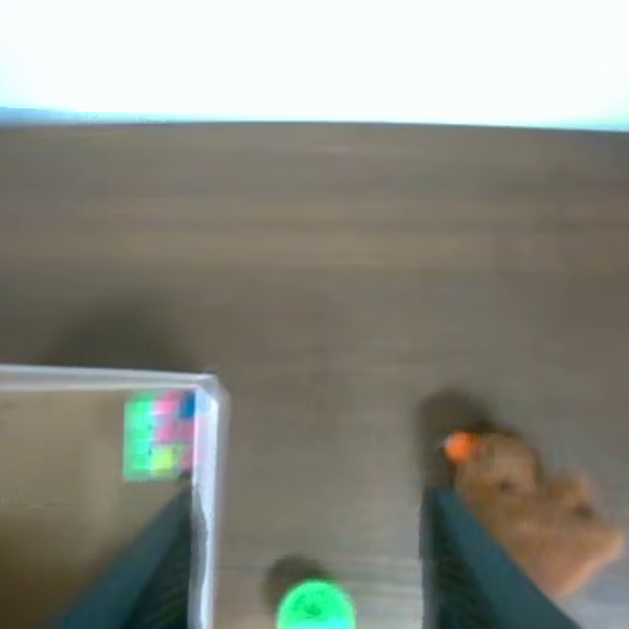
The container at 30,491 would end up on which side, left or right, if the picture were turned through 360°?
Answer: left
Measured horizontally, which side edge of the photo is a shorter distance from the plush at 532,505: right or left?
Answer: right
